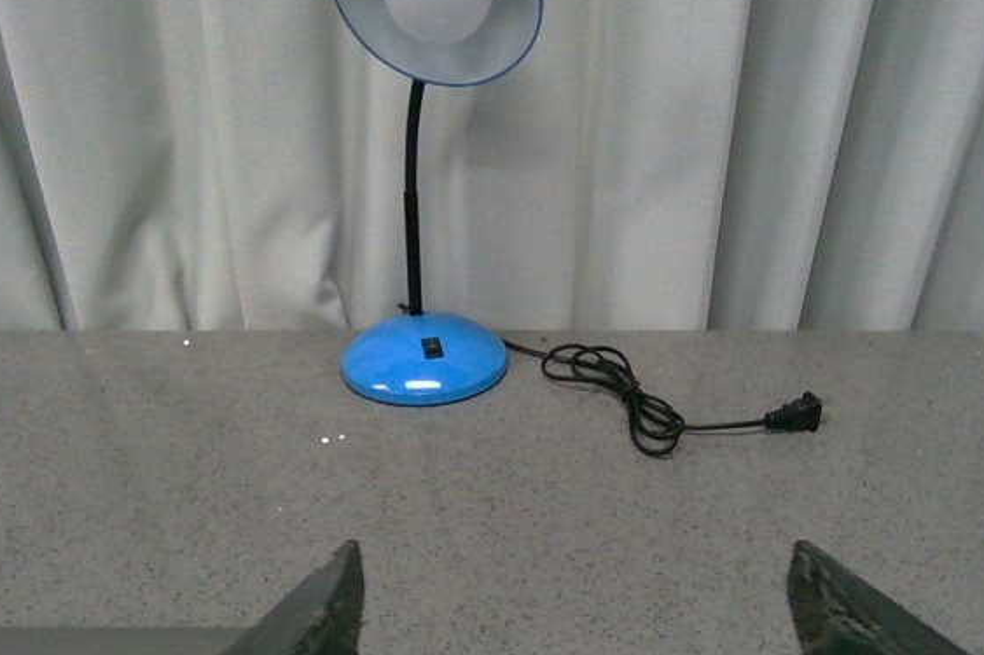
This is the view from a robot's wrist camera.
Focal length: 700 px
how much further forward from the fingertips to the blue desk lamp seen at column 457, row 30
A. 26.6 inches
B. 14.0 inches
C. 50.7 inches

B. 14.0 inches

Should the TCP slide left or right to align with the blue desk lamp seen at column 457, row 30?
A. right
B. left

B. left

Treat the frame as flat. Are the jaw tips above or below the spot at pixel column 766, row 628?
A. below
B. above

B. above

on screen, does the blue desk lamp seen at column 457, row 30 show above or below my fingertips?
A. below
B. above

B. above

